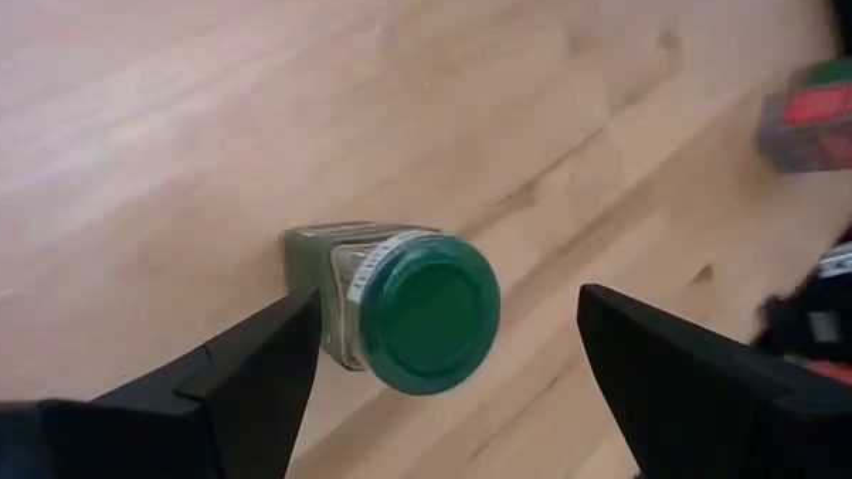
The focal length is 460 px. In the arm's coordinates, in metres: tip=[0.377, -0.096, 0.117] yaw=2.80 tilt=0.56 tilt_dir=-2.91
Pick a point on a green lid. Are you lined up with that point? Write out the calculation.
Green lid: pixel (427, 309)
Going straight down, the gripper lands at: (419, 299)
Offset right in the image ≈ 0.003 m
Offset up in the image ≈ -0.002 m
Image right, in the arm's axes = (cos(yaw), sin(yaw)) = (cos(2.80), sin(2.80)) = (-0.942, 0.335)
Image up, in the arm's axes = (-sin(yaw), cos(yaw)) = (-0.335, -0.942)
Move = offset right * image right + offset up * image up = 0.003 * (-0.942, 0.335) + (-0.002) * (-0.335, -0.942) = (-0.002, 0.003) m
Target = tip + move = (0.377, -0.096) + (-0.002, 0.003) = (0.375, -0.093) m
Distance to move = sqrt((-0.002)^2 + 0.003^2) = 0.004 m
Lined up (within 0.02 m)? 0.004 < 0.02, so yes
